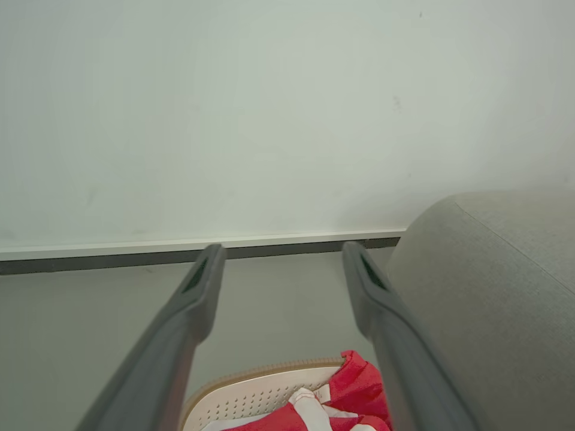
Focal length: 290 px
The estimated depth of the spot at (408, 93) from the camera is 25.7 inches.
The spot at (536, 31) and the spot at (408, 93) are 13.2 inches apart.
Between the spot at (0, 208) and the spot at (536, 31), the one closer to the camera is the spot at (0, 208).
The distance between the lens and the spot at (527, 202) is 20.5 inches.
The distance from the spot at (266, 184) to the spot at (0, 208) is 20.5 inches.
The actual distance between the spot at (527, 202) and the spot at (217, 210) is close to 23.9 inches.
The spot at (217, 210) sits 26.3 inches from the camera.
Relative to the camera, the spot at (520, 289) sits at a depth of 16.1 inches.
